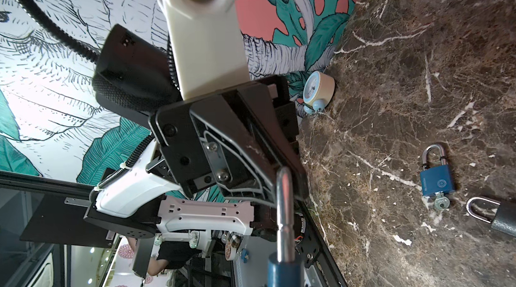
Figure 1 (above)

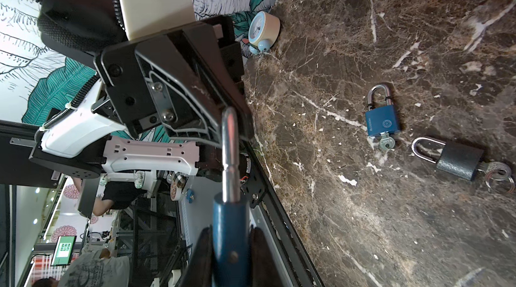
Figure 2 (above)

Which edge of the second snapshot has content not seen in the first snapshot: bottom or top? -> bottom
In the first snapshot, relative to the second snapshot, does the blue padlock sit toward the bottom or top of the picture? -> bottom
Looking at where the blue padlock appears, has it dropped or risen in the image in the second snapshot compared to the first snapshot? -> risen
